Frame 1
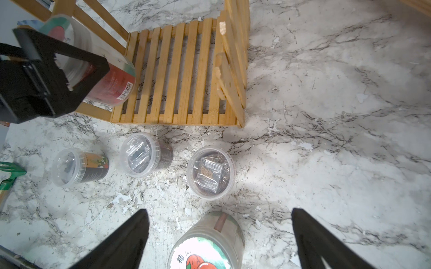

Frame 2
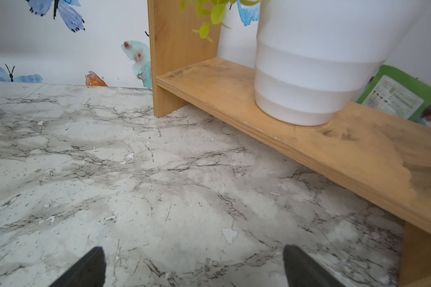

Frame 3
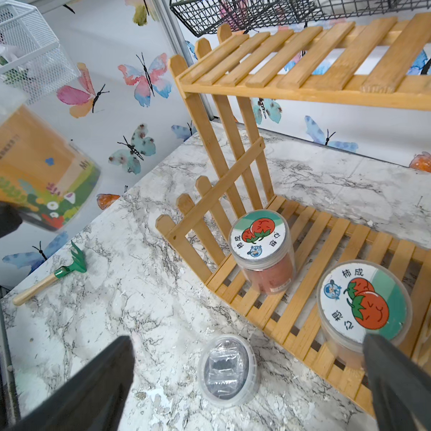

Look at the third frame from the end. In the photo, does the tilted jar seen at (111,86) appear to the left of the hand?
Yes.
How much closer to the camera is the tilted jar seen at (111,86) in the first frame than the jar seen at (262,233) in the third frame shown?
10.0 cm.
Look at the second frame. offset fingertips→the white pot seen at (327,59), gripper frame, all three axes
11.5 cm right / 8.3 cm up / 11.3 cm forward.
